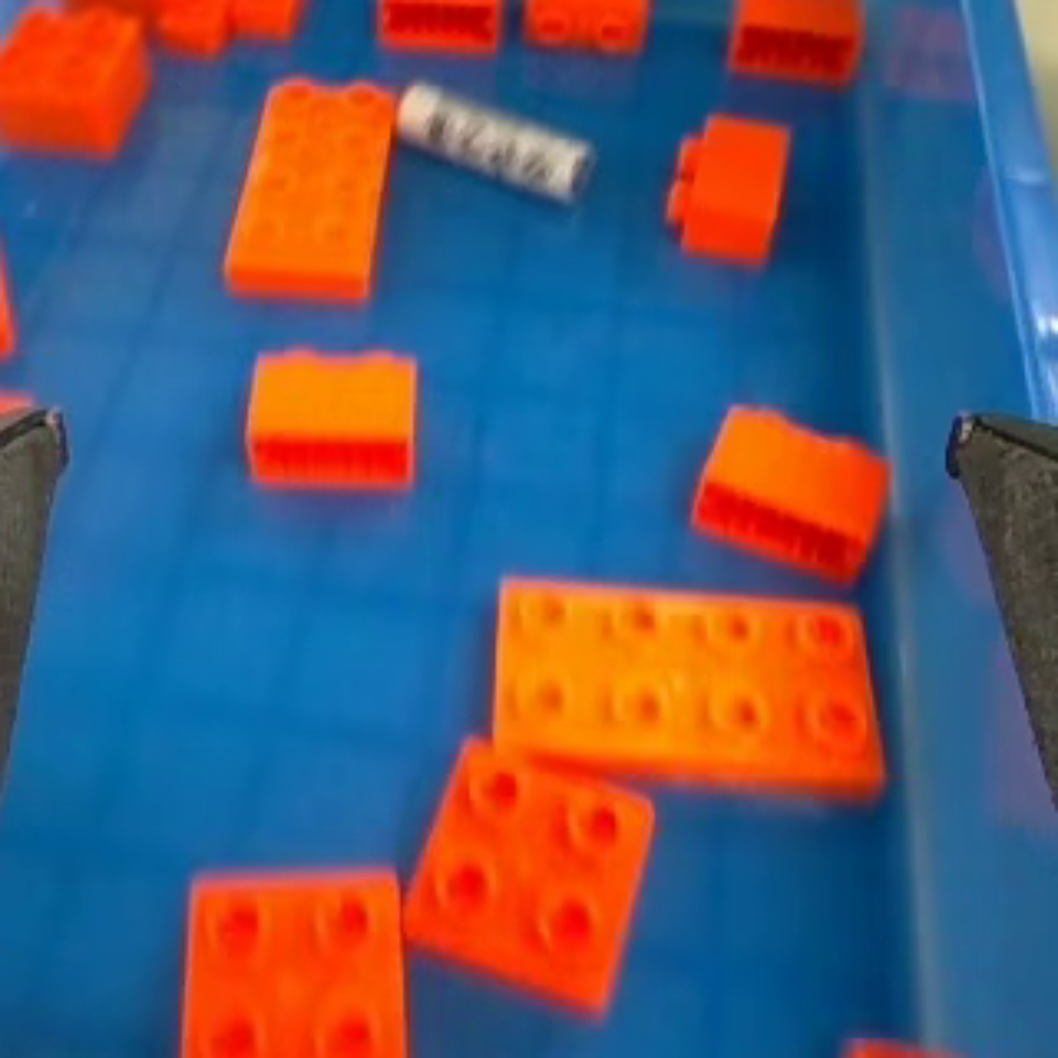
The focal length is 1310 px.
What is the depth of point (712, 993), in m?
0.185
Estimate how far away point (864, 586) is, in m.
0.226
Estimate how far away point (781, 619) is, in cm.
21.4
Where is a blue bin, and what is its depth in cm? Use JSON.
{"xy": [1000, 219], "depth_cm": 21.5}
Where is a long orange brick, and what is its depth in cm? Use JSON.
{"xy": [312, 183], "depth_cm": 28.9}
